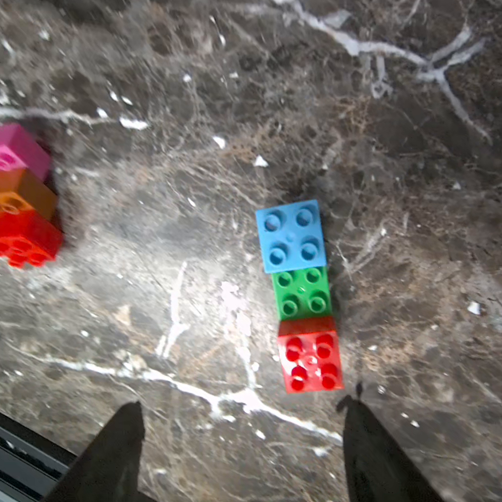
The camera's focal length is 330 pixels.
Query: you're the gripper. is the lego @ [302, 293] less than 18 cm from your fingertips? Return a boolean.
Result: True
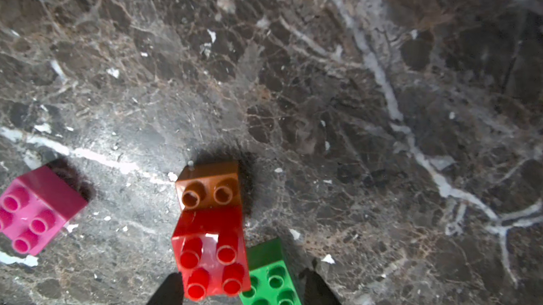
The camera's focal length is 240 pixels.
Query: you're the gripper. is the brown-orange brick @ [209, 184] less than 2 cm from your fingertips? Return a boolean.
Result: False
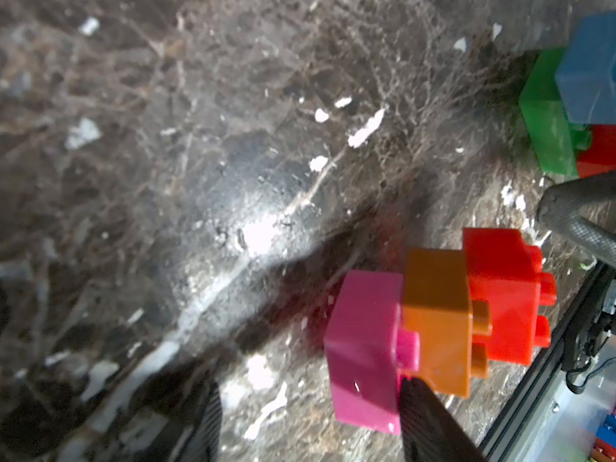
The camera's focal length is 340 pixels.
Query: you're the gripper. is the pink brick @ [362, 352] less than 3.3 cm from your fingertips? Return a boolean.
Result: True
